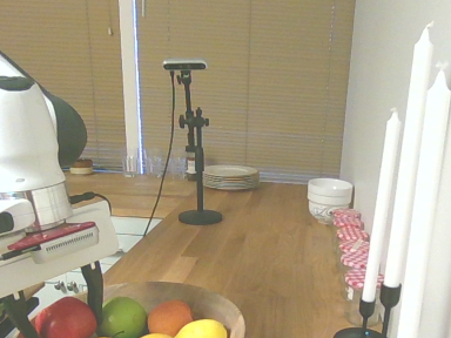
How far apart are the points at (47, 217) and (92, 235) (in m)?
0.09
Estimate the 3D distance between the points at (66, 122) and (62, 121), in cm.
0.5
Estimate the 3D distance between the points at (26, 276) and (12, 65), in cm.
34.2
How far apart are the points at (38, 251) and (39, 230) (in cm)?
3.1
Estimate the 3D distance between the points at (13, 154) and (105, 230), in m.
0.17
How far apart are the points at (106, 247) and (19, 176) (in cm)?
16.0
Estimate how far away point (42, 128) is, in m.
0.55
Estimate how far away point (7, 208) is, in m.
0.54
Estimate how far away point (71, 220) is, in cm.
61.4
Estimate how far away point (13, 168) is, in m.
0.54
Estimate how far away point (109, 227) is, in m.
0.66
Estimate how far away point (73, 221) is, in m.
0.62
